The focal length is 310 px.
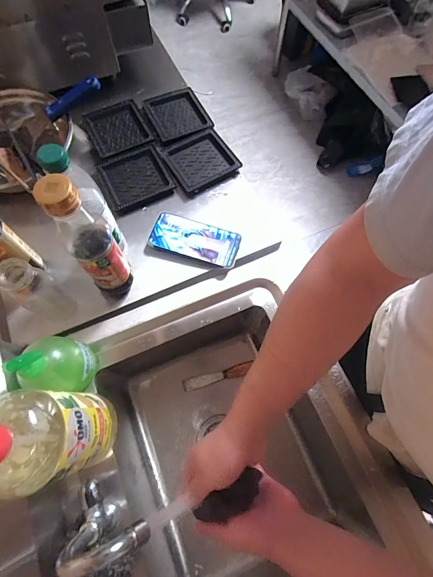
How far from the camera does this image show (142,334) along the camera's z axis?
55.3 cm

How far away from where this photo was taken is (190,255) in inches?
22.66

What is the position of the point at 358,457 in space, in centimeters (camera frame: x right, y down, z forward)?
(22.6, 27.0, 49.0)

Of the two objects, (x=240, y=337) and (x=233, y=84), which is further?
(x=233, y=84)

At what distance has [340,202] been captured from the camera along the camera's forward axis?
5.850ft

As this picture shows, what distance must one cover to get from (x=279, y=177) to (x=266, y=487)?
1.792 m

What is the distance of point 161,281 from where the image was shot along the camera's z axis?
1.903ft

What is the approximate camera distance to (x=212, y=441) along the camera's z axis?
0.382 metres

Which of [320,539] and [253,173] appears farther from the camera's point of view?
[253,173]

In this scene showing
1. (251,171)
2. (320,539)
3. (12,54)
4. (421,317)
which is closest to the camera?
(421,317)

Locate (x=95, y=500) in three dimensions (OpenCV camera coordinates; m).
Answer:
(-0.168, 0.296, 0.428)

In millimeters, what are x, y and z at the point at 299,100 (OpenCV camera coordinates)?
(548, -1237, 2023)

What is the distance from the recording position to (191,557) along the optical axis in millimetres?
629

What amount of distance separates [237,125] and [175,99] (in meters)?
1.532

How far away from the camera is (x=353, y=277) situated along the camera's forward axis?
28.9 cm

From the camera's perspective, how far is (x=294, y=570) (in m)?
0.341

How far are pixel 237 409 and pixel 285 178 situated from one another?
1781mm

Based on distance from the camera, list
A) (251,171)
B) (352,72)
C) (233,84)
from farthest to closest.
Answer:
(233,84)
(251,171)
(352,72)

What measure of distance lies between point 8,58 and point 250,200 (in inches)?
52.14

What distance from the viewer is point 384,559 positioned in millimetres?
326

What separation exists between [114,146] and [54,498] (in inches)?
26.68

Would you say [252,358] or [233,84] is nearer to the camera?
[252,358]

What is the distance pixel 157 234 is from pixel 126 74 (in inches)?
20.26
